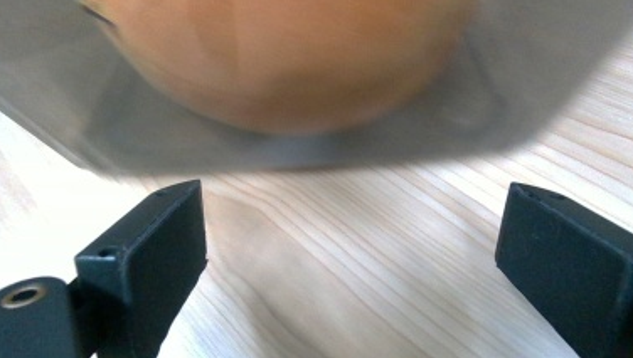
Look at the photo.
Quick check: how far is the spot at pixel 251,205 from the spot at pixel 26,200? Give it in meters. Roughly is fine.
0.09m or so.

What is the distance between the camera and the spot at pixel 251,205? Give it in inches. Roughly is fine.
5in or so.

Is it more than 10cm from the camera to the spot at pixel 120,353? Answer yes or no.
no

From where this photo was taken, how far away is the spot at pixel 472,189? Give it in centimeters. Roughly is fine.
13cm or so.

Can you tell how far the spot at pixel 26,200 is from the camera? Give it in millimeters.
Depth: 147mm.

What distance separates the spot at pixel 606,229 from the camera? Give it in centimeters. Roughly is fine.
It's roughly 6cm from the lens.

